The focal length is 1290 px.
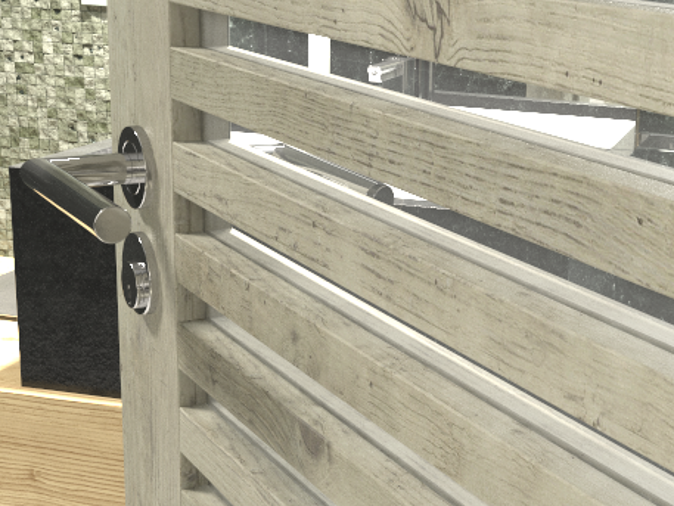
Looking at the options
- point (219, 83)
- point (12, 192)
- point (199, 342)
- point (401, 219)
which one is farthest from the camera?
point (12, 192)

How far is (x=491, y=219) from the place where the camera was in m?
0.56

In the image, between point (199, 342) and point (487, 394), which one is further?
point (199, 342)

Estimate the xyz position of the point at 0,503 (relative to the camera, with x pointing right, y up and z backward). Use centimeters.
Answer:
(-48, -37, -200)

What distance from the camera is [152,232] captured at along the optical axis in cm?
99

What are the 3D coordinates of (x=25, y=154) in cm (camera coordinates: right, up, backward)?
(-58, 19, -260)

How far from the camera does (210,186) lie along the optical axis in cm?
87

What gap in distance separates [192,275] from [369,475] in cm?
27

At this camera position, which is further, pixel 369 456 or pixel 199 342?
pixel 199 342

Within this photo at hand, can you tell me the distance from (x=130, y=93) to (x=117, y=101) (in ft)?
0.12

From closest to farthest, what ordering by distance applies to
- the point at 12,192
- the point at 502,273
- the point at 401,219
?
the point at 502,273 < the point at 401,219 < the point at 12,192

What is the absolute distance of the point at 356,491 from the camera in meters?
0.72

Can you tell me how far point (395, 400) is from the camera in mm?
664

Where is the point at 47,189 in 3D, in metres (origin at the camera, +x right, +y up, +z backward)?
(-0.19, 0.04, -0.90)

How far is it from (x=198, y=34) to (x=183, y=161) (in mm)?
89

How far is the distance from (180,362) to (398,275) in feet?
1.17

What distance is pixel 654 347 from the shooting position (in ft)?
1.63

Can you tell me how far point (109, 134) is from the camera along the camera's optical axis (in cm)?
253

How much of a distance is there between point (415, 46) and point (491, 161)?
0.27 ft

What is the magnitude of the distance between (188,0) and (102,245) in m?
1.03

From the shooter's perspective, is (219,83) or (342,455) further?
(219,83)

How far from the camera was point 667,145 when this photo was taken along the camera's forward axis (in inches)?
18.9

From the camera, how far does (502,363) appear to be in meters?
0.57
